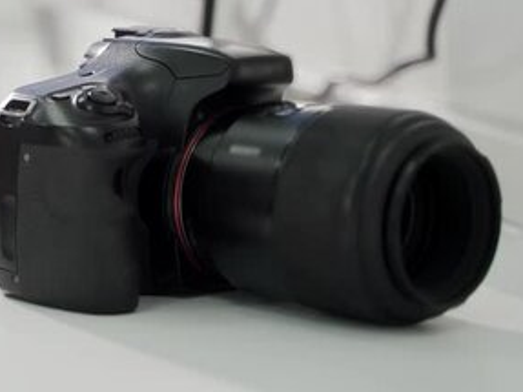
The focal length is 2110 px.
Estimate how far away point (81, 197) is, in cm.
77.2
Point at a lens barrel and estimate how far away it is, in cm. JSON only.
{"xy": [339, 210], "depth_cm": 73.0}
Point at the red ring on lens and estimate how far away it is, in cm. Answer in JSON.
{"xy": [181, 190], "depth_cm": 78.9}
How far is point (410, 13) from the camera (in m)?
1.036
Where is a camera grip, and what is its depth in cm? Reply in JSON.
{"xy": [77, 228], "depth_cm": 77.5}
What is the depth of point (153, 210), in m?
0.801
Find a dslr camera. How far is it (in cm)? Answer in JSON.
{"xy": [230, 188], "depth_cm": 76.9}
